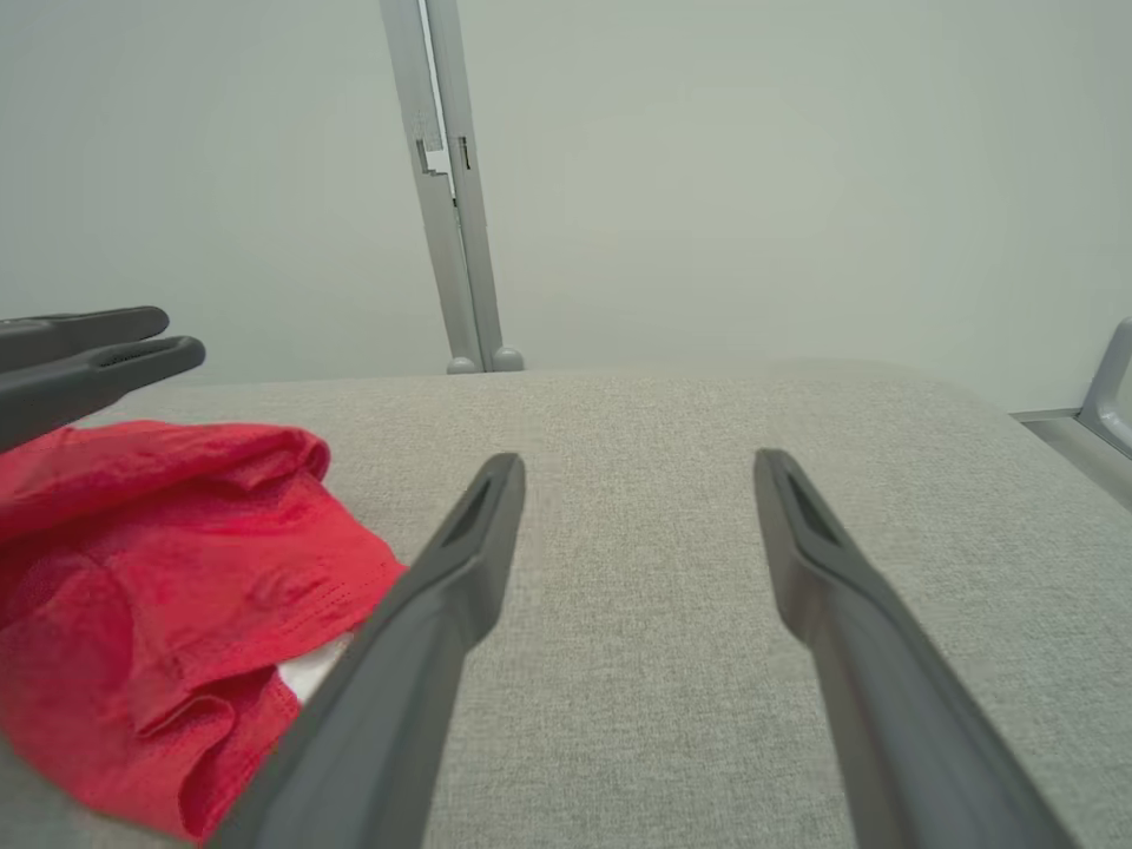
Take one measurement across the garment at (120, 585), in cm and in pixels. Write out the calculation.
True span ≈ 12.6 cm
Endpoints: (52, 781), (178, 424)
Span in pixels = sqrt((178 - 52)^2 + (781 - 424)^2) = 379 px
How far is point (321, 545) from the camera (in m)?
0.24
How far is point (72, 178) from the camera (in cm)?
60.3
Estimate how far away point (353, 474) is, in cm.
31.7
